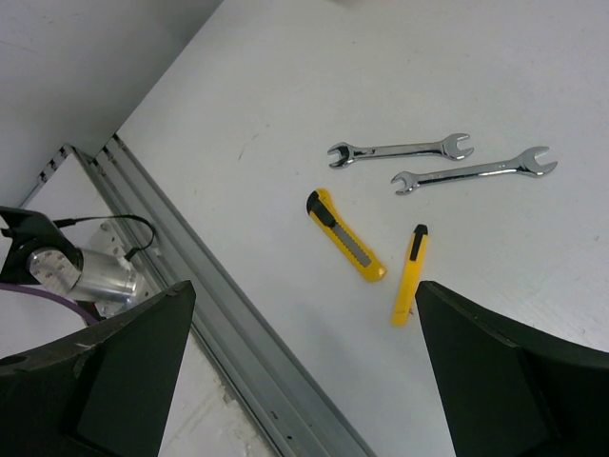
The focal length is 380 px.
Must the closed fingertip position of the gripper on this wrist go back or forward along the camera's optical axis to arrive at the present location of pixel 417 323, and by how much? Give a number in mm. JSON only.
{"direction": "forward", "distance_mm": 202}

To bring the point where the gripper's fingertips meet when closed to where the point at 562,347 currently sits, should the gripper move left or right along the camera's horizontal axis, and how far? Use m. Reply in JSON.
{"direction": "right", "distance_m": 0.057}

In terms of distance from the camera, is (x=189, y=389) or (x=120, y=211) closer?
(x=189, y=389)

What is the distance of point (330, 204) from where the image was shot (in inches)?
16.77

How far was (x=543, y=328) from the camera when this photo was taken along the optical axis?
0.308 meters

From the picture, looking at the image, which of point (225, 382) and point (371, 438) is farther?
point (225, 382)

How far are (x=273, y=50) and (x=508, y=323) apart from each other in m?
0.542

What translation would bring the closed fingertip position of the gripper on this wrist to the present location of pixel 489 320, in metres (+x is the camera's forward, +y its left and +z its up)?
(-0.050, -0.050, 0.000)

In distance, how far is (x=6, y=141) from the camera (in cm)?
64.8

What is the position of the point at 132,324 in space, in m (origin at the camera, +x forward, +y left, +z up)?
(0.100, 0.047, -0.025)

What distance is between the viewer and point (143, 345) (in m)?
0.104

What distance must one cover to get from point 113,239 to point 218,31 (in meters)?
0.374

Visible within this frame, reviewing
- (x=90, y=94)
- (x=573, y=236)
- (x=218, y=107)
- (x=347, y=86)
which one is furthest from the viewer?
(x=90, y=94)

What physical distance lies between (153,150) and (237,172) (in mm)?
184

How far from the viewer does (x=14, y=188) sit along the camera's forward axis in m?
0.699

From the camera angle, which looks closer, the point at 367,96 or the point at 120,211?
the point at 367,96

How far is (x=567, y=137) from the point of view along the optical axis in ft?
1.134

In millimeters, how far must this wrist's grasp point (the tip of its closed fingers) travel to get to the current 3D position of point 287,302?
272

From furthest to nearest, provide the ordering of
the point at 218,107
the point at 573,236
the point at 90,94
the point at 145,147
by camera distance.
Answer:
the point at 90,94 > the point at 145,147 > the point at 218,107 > the point at 573,236

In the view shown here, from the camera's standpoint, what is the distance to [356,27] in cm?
49.3

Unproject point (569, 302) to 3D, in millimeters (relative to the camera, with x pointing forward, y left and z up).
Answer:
(306, -215, -59)

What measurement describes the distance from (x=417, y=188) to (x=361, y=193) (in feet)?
0.200

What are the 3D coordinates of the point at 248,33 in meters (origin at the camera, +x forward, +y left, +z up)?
(0.578, 0.094, 0.307)

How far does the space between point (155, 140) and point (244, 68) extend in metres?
0.183

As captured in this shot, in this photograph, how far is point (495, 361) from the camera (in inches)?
3.44

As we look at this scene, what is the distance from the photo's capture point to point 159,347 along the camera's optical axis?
11.4 centimetres

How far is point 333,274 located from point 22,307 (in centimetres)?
55.1
